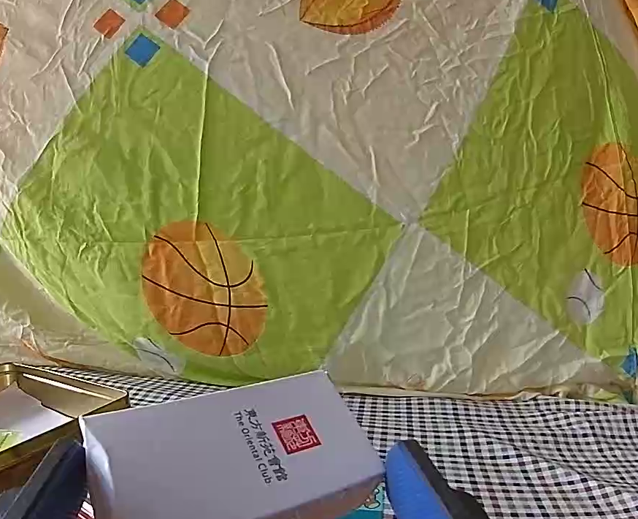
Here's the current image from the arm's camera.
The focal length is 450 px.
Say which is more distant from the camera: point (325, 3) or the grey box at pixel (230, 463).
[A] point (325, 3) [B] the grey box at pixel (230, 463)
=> [A] point (325, 3)
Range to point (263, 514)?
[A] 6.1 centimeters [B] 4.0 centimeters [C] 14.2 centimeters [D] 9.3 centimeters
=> [D] 9.3 centimeters
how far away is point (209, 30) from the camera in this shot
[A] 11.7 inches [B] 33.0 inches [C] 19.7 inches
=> [C] 19.7 inches
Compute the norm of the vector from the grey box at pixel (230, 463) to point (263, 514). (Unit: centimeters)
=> 1.6 centimeters.
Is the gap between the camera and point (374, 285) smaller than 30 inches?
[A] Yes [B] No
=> [A] Yes
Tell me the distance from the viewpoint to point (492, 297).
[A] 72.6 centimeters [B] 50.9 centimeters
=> [B] 50.9 centimeters
